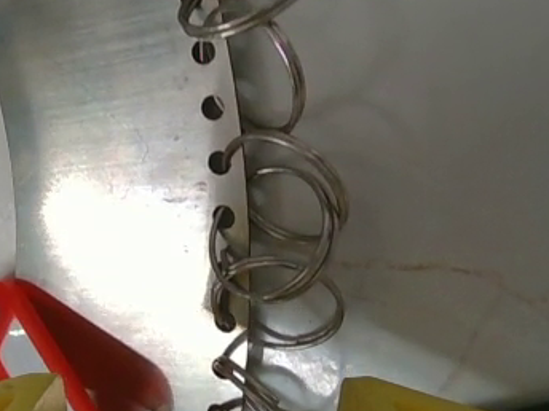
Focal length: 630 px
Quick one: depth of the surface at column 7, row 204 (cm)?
12.9 cm
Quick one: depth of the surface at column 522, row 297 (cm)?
10.5 cm
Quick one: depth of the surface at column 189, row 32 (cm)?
10.9 cm
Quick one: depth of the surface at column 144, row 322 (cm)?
12.4 cm
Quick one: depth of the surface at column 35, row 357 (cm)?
13.2 cm
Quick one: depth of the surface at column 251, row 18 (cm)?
10.5 cm
